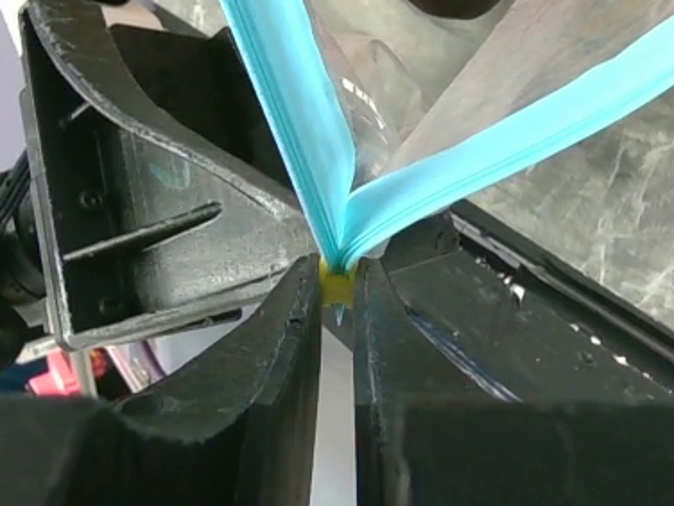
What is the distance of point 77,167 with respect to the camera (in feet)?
0.628

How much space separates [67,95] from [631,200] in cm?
20.6

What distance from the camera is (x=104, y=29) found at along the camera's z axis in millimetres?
200

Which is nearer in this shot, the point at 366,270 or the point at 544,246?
the point at 366,270

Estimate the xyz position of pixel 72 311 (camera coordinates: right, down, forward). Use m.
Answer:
(-0.068, 0.015, 0.185)

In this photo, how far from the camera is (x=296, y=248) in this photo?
0.156 meters

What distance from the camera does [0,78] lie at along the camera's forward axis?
0.629 m

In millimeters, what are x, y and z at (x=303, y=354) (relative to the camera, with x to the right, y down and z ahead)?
(-5, 15, 106)

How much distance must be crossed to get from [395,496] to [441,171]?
4.45 inches

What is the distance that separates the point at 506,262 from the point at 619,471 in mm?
315

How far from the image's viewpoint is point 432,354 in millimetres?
94

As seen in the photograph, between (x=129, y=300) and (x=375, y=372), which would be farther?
(x=129, y=300)

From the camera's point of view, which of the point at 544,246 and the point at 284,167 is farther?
the point at 544,246

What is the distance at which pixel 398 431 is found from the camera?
3.5cm

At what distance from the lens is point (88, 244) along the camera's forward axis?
0.189 meters

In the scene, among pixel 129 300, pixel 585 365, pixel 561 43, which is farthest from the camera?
pixel 585 365

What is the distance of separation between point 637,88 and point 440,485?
12.7 cm

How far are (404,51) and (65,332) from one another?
21.1cm

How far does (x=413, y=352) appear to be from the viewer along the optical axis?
0.094 m

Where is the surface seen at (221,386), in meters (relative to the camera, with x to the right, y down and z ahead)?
(-0.013, 0.015, 0.084)

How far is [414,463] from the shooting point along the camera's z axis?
33mm

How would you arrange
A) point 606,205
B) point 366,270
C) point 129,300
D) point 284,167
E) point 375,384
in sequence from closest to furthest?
point 375,384, point 366,270, point 129,300, point 284,167, point 606,205

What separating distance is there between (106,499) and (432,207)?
0.362 ft
